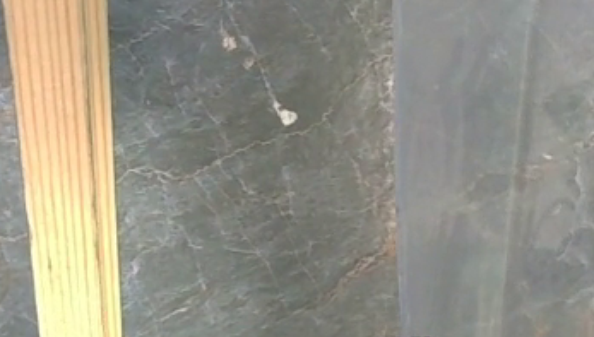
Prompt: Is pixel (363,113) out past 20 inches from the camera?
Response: no

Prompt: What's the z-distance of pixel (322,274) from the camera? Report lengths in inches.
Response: 9.0 inches

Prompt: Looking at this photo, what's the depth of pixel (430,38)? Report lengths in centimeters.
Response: 20.5 centimeters

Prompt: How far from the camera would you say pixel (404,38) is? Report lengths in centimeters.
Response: 20.3 centimeters

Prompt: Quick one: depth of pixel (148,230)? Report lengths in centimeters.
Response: 20.9 centimeters

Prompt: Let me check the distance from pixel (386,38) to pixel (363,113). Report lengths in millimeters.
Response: 22 millimeters

